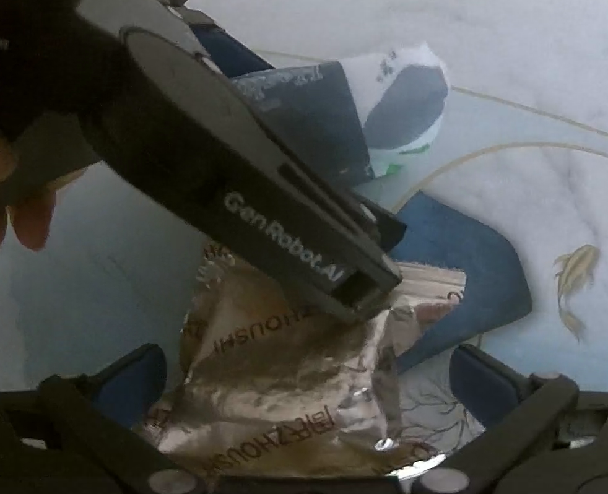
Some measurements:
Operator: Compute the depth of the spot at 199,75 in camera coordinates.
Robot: The distance from the camera to the spot at 199,75 is 10.6cm.
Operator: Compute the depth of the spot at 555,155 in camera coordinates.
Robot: The distance from the camera to the spot at 555,155 is 21.9cm.
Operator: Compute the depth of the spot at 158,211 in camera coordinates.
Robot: The distance from the camera to the spot at 158,211 is 19.8cm.
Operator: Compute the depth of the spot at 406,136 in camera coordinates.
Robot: The distance from the camera to the spot at 406,136 is 15.8cm.
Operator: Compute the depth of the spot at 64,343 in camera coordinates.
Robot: The distance from the camera to the spot at 64,343 is 16.4cm.
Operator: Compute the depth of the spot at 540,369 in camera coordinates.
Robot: The distance from the camera to the spot at 540,369 is 15.7cm.
